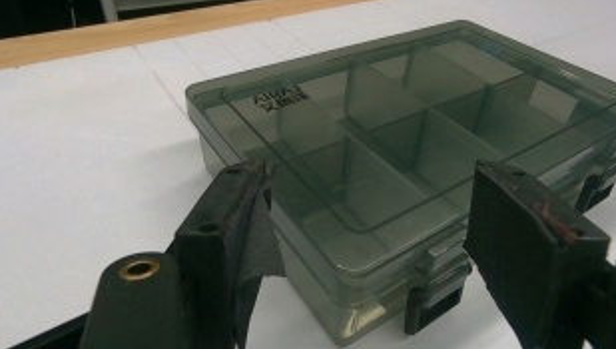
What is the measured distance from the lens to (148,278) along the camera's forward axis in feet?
0.220

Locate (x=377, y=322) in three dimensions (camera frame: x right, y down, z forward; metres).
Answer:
(0.027, 0.056, 0.163)

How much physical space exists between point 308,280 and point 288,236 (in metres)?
0.021

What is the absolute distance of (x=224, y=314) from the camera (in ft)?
0.245

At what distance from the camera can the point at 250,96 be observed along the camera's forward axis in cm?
20.8

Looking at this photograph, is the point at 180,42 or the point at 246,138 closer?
the point at 246,138

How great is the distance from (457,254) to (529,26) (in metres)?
0.349

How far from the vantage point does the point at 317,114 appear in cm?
20.1

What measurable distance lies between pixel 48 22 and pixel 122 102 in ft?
4.726

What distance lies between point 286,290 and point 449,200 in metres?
0.076

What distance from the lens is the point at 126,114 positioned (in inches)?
10.76

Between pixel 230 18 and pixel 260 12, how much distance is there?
0.035 metres

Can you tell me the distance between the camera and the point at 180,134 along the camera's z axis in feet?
0.852

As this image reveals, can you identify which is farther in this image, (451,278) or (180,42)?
(180,42)

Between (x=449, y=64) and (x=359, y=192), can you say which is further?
(x=449, y=64)

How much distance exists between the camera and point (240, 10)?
1.497 ft

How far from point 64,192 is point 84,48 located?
0.212m

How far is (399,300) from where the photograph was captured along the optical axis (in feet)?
0.531

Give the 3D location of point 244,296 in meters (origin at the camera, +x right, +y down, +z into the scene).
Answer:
(-0.012, 0.024, 0.085)

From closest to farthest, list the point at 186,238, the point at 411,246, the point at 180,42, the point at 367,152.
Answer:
the point at 186,238 < the point at 411,246 < the point at 367,152 < the point at 180,42

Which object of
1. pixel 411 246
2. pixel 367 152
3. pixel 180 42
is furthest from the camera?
pixel 180 42

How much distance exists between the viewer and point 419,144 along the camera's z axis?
0.725 feet

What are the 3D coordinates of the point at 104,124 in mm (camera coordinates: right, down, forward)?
(-121, -30, 264)
